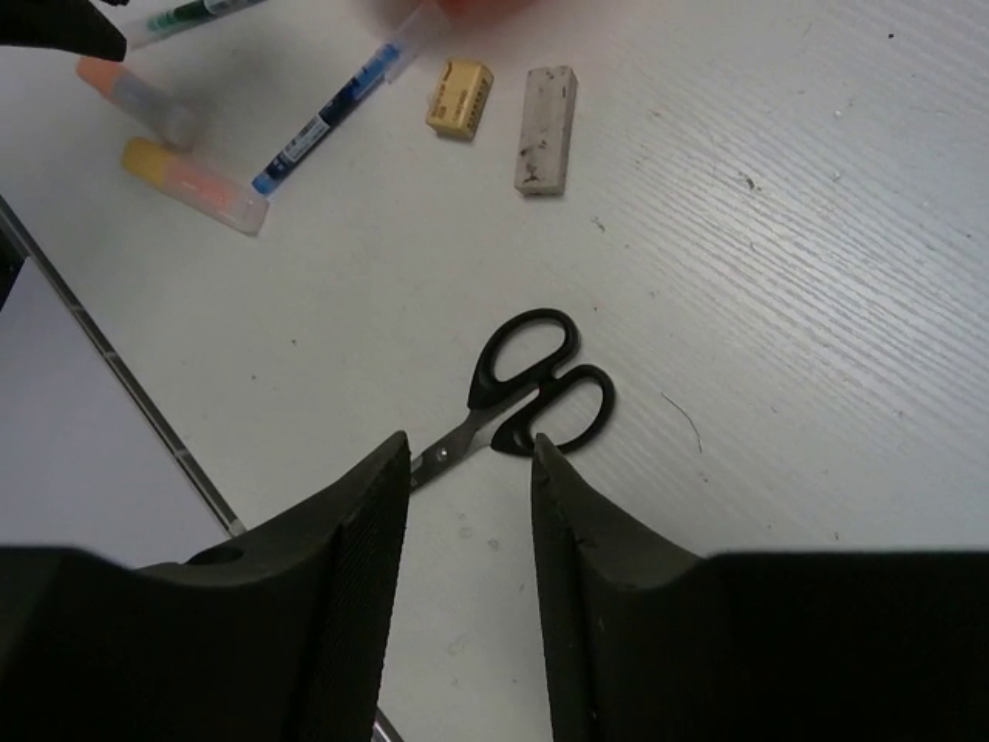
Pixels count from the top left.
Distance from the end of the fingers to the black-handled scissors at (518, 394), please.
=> Roughly 4.8 inches.
